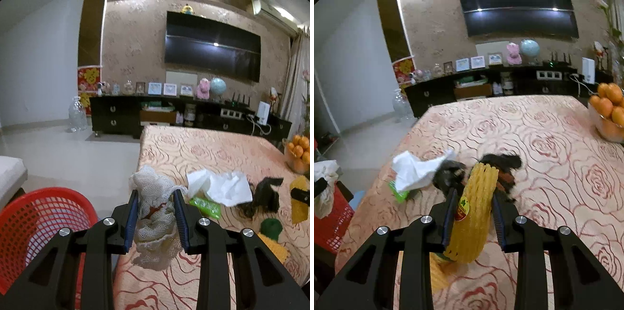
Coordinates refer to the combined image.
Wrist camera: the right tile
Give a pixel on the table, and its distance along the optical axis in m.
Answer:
(570,167), 0.228 m

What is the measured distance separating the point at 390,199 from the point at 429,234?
0.784ft

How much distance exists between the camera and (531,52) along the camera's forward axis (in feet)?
3.266

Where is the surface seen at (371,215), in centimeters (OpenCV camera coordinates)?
(-19.8, 12.1, 23.3)

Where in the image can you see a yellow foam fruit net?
(475, 215)

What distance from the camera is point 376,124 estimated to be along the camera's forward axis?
2.081 meters

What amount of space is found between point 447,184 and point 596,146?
0.337 metres

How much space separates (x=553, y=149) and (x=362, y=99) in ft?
9.330

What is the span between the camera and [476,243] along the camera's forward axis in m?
0.098

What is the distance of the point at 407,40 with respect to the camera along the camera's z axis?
131.2cm

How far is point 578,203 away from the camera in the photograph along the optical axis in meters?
0.171

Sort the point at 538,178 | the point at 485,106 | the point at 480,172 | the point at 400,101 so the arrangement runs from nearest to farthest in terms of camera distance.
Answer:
the point at 480,172
the point at 538,178
the point at 485,106
the point at 400,101

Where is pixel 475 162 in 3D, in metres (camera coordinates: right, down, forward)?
(0.012, 0.015, 0.296)

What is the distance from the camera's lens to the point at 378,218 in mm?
226

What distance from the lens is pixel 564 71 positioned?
942 millimetres

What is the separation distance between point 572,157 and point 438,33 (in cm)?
183.8

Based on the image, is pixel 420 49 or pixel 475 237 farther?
pixel 420 49

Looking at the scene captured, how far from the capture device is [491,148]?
321 mm

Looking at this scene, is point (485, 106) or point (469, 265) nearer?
point (469, 265)
